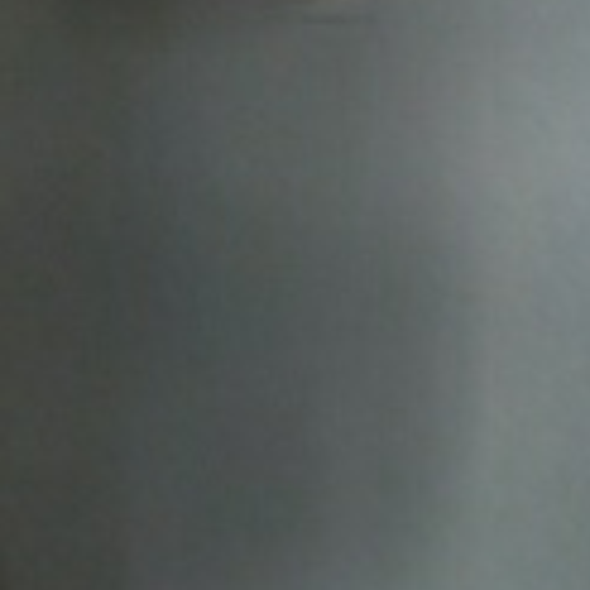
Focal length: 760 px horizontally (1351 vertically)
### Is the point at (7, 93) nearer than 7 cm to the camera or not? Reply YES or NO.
NO.

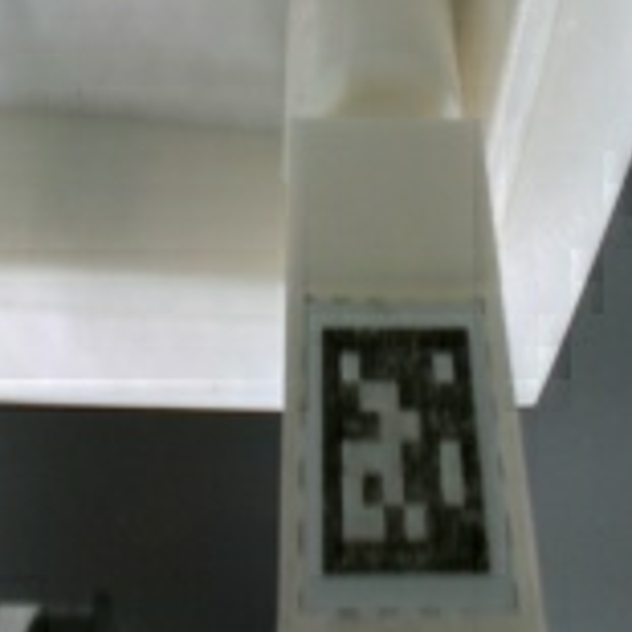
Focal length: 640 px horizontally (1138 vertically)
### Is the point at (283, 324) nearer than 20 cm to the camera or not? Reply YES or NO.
YES.

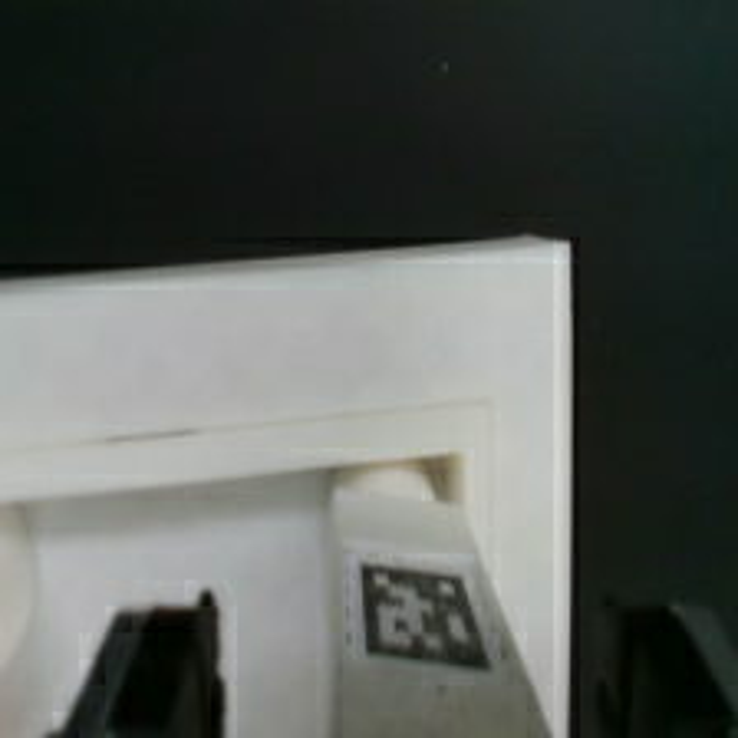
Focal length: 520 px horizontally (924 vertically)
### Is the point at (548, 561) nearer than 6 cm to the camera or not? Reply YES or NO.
NO.

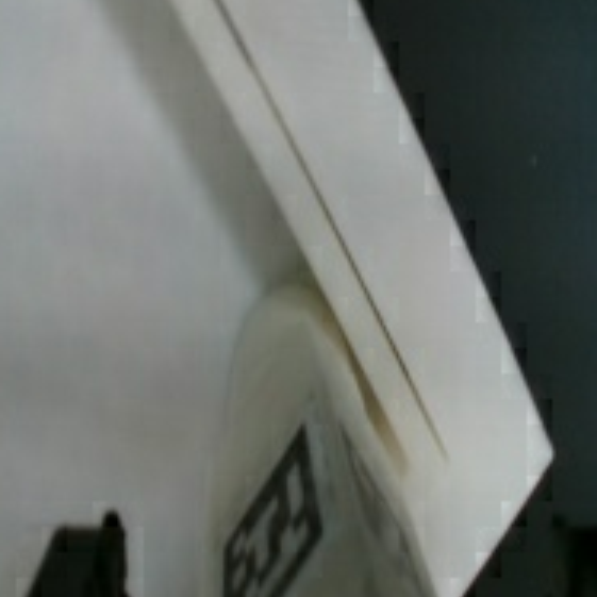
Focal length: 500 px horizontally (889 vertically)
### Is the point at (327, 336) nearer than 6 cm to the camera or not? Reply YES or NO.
NO.

